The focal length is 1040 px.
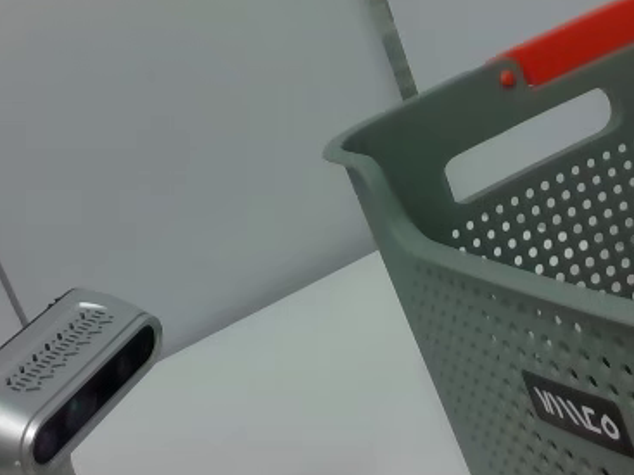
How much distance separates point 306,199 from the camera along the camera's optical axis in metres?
0.932

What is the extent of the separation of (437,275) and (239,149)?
1.583ft

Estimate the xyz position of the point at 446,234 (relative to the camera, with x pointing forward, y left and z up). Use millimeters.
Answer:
(561, -69, 2)

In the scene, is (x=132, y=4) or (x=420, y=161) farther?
(x=132, y=4)

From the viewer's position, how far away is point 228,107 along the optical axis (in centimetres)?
88.9

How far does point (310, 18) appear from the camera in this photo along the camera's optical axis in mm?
902

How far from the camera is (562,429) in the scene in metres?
0.405

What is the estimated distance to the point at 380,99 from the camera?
94.2cm

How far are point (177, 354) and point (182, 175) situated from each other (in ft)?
0.500

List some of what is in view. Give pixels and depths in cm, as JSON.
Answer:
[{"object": "grey-green storage bin", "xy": [593, 323], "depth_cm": 34.3}]

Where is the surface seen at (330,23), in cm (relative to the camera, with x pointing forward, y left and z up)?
(91.0, -1.2, 18.8)

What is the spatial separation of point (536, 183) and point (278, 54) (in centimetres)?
37.3

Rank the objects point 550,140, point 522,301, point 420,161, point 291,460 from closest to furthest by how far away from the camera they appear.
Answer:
point 522,301, point 420,161, point 291,460, point 550,140

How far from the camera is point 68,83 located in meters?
0.833

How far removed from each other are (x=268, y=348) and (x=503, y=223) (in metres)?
0.299

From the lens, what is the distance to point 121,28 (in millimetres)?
841

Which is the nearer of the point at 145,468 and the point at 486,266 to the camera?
the point at 486,266

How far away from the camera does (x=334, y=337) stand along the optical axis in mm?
800
